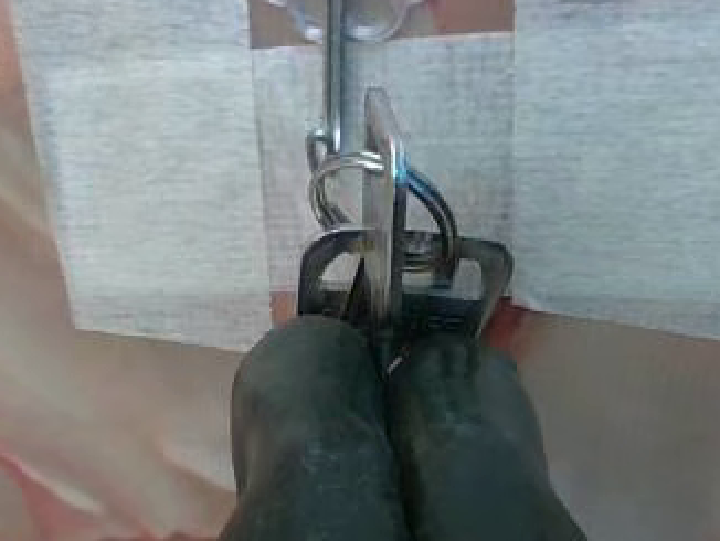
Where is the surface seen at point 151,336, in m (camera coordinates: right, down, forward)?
(-0.033, 0.010, 0.138)

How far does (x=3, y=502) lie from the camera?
167 millimetres

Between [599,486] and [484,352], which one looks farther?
[599,486]

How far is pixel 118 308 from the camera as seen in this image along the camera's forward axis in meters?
0.137

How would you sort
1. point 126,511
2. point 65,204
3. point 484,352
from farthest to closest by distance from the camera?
point 126,511, point 65,204, point 484,352

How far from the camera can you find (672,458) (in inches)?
5.06

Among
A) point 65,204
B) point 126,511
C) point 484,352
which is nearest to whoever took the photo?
point 484,352

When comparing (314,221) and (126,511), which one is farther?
(126,511)

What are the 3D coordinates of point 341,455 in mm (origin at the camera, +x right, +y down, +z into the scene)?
(-2, 15, 73)

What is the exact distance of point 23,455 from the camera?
0.159 metres

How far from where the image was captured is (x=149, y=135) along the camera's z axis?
0.399 feet

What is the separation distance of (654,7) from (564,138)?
0.017m

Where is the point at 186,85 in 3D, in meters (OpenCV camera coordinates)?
(-0.023, -0.024, 0.117)

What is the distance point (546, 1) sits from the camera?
0.344 feet

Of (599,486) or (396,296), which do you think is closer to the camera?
(396,296)

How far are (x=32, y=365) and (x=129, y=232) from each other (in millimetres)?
35

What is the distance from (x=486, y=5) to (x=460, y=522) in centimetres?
6.4

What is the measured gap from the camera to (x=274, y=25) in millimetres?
112

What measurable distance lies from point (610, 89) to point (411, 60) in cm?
2.3

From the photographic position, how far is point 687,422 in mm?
125

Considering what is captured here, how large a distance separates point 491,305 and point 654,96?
0.102ft

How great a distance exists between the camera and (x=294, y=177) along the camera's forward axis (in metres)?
0.119
